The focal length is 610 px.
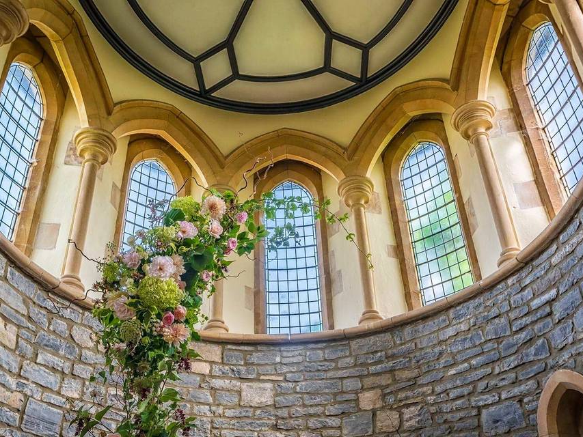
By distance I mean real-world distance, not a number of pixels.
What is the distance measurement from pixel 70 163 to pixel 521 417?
655cm

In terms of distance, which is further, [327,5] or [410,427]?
[327,5]

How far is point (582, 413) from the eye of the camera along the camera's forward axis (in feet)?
18.2

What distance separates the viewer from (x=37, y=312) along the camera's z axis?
19.9ft

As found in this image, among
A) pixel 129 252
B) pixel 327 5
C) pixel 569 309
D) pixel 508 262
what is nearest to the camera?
pixel 129 252

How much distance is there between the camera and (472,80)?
831 cm

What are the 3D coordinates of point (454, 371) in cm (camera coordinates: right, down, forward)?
(181, 169, 676)

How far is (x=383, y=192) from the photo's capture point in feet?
32.1

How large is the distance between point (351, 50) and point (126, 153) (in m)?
3.86

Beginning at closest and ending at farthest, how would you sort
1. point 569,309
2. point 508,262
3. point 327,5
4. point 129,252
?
point 129,252 → point 569,309 → point 508,262 → point 327,5

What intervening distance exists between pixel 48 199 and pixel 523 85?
6756 millimetres

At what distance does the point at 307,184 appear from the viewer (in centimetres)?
1047

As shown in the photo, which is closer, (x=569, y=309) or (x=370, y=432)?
(x=569, y=309)

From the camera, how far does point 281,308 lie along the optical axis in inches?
371

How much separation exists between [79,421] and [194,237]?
2.92 ft

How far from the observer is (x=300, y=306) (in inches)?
371

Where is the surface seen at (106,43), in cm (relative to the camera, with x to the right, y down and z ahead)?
(-262, -249, 869)

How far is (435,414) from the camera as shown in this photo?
6.70m

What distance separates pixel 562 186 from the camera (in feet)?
25.5

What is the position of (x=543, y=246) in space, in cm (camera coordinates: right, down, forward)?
(253, 28, 611)

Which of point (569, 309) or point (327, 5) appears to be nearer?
point (569, 309)

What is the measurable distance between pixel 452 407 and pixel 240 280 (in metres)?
3.82

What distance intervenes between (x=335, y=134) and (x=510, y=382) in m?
4.97
